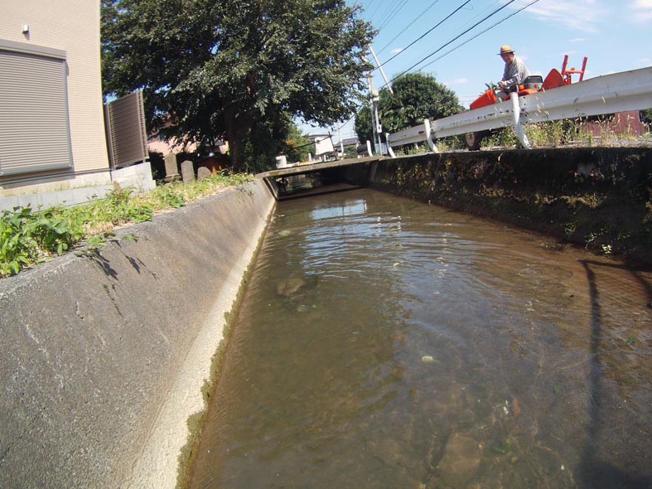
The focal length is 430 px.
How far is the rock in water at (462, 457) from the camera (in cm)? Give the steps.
Opposite edges: (470, 436), (450, 486)
Real size ≈ 26.7 cm
Size in the image = √((470 − 450)² + (486 − 436)²) = 54 px
Depth = focal length × real size / size in the image = 430 × 26.7 / 54 = 212.6 cm
